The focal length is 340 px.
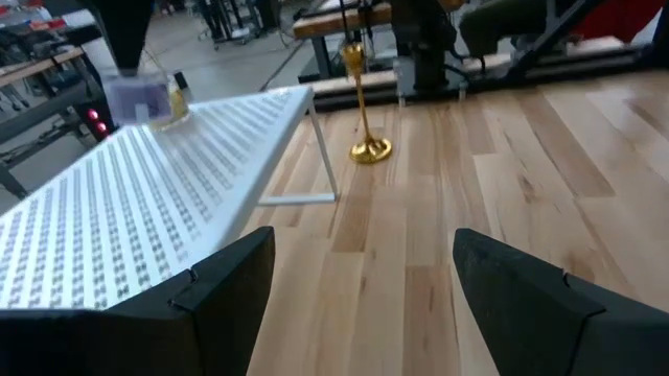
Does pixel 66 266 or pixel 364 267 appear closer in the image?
pixel 66 266

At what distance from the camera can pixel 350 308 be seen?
0.328 m

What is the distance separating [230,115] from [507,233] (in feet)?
1.063

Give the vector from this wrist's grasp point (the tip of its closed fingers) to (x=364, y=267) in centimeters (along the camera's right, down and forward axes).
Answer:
(1.9, 6.3, 25.4)

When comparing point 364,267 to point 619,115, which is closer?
point 364,267

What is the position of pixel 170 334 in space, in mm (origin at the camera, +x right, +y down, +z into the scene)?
(-25, 22, 51)

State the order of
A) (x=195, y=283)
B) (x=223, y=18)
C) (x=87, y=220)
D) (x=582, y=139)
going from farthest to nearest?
(x=223, y=18) → (x=582, y=139) → (x=87, y=220) → (x=195, y=283)

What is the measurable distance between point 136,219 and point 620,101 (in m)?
0.701

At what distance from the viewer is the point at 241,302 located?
0.078 meters

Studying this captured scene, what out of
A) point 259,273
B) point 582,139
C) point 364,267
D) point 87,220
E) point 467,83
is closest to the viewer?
point 259,273

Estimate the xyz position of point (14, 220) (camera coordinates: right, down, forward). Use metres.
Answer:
(-0.267, 0.024, 0.277)

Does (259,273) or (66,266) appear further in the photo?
(66,266)

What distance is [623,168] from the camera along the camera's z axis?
418mm

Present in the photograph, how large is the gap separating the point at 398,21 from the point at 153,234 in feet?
1.724

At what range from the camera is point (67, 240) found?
23.8cm

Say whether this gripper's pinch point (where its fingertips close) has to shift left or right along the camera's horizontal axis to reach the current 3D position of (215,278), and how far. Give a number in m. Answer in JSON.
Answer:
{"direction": "left", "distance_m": 0.035}

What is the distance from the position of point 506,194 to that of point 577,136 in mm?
194

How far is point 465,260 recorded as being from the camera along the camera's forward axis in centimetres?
10.0

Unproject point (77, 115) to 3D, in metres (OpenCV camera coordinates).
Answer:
(-2.475, -0.728, 3.197)

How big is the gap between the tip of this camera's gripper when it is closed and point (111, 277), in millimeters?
168

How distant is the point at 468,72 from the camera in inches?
29.00

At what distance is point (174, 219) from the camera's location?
23.0 centimetres

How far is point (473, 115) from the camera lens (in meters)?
0.603

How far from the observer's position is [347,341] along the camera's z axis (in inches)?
11.91

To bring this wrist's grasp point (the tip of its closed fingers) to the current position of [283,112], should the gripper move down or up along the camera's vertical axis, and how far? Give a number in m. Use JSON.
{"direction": "up", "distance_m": 0.101}

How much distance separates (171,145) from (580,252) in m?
0.411

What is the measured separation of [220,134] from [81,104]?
11.747 ft
